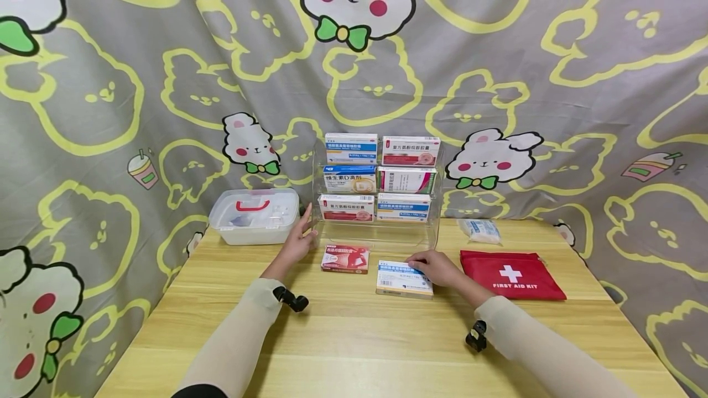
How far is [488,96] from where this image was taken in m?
0.537

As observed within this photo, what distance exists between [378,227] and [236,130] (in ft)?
1.530

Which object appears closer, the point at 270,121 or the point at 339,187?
the point at 270,121

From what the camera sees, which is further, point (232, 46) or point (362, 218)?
point (362, 218)

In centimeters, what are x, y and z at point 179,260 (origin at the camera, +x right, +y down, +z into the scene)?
(-43.2, 16.8, 63.6)

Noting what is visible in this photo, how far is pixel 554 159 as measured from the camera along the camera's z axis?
0.576m

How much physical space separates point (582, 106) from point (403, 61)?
0.362m

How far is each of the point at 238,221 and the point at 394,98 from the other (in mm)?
535

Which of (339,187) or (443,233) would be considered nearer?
(339,187)

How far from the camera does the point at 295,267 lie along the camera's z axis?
646mm

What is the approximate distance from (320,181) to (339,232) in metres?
0.172

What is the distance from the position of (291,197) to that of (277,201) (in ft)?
0.134

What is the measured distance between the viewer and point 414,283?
57.4 centimetres

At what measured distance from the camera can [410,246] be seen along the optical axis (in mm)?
681

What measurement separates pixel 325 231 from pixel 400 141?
34.5 centimetres

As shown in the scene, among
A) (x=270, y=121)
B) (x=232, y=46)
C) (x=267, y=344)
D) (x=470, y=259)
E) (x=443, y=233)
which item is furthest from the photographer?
(x=443, y=233)

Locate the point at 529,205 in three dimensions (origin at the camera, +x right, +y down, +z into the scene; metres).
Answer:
(0.482, 0.016, 0.707)

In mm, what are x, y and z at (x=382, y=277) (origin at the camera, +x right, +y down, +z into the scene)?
(65, 196, 588)

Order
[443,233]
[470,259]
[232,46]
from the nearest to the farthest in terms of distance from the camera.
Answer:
[232,46], [470,259], [443,233]

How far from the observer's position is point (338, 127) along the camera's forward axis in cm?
61.8

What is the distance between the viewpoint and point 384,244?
69.4 cm

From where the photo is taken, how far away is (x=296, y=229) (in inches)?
23.82

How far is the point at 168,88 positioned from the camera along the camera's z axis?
53.9cm
